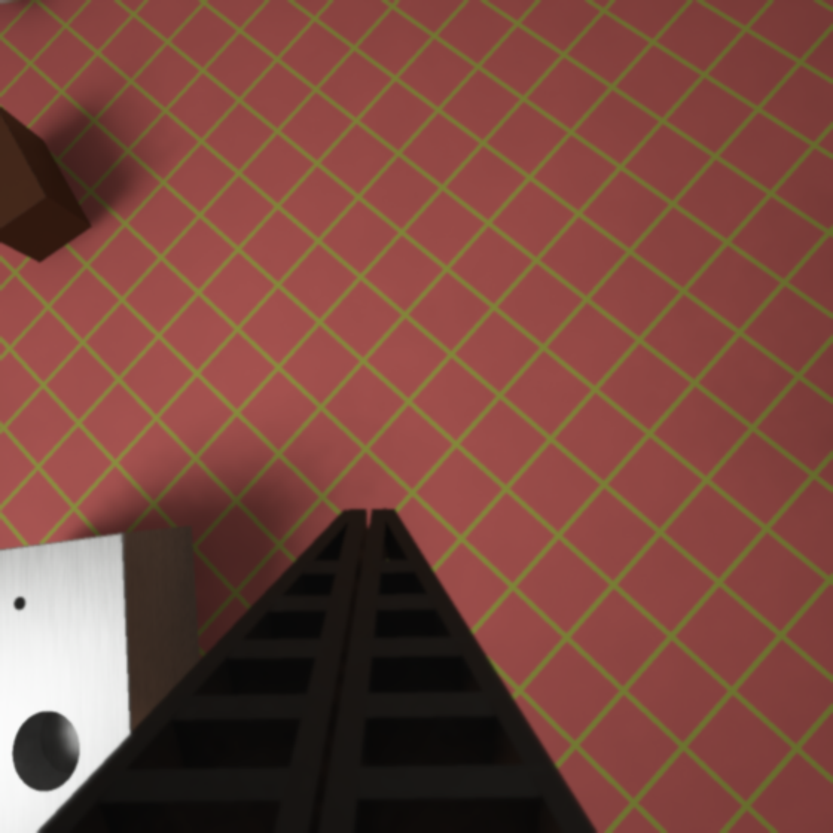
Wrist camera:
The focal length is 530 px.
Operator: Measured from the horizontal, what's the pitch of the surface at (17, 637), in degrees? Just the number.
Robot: 0
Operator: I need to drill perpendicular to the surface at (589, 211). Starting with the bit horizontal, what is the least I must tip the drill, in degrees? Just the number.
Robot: 90
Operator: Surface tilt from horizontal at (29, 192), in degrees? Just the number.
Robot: 0
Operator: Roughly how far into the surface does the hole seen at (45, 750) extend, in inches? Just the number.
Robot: 0.4
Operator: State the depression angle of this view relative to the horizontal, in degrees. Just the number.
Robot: 79
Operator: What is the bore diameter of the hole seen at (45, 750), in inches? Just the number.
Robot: 0.9
